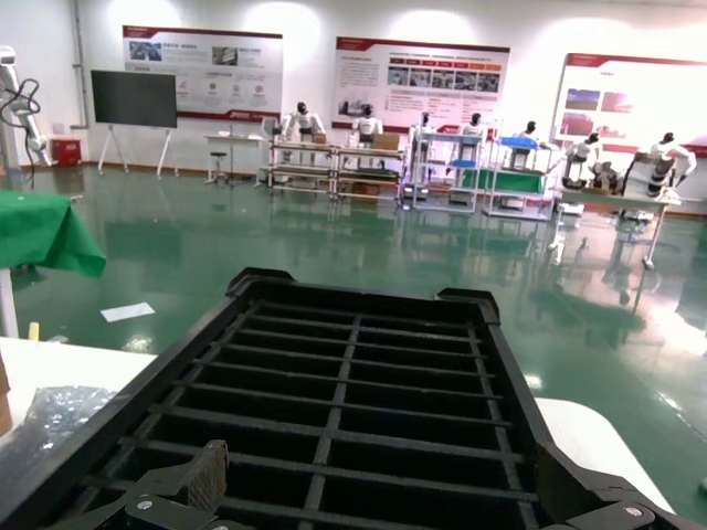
- Is pixel [462, 332] nearer the camera than pixel [608, 299], or is it the reverse?
- Pixel [462, 332] is closest.
- How far away from the viewer does pixel [616, 269] sit in m?
- Estimated at 4.44 m.
- What is the distance between the camera and pixel [323, 256] in m?
- Looks like 4.00 m.
